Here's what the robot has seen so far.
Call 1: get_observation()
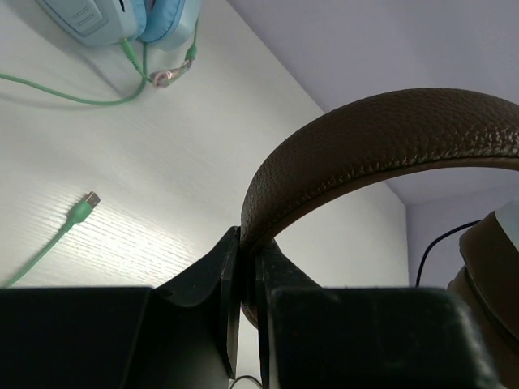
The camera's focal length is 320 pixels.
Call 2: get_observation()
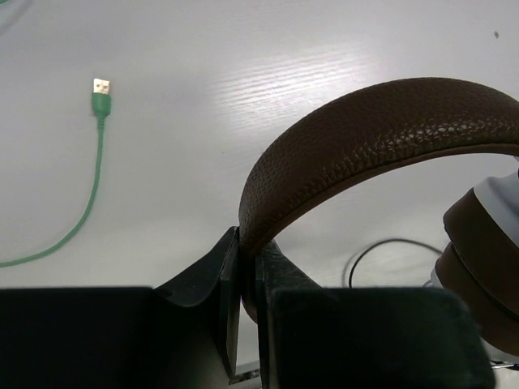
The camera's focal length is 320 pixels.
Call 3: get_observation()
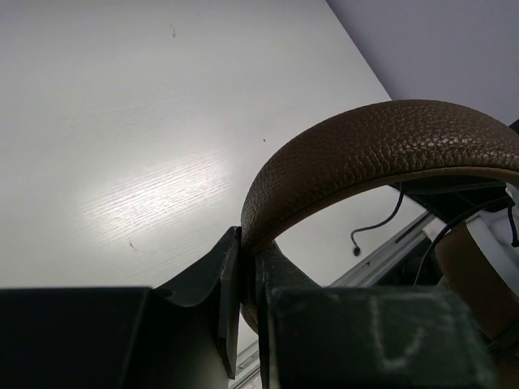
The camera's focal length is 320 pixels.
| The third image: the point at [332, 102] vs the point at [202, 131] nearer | The point at [202, 131]. |
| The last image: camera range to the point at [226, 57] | 58.5 cm. |
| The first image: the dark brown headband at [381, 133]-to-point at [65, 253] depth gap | 18.2 cm. |
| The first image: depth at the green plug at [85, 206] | 28.8 cm. |
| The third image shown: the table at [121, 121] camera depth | 45.5 cm. |
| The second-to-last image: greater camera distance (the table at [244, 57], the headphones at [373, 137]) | The table. |
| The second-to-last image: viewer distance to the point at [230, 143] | 29.5 cm. |
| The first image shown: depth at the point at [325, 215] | 60.6 cm. |
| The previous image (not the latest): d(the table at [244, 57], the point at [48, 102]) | 17.8 cm. |
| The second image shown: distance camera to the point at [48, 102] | 27.4 cm. |
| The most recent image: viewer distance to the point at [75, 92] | 44.0 cm. |
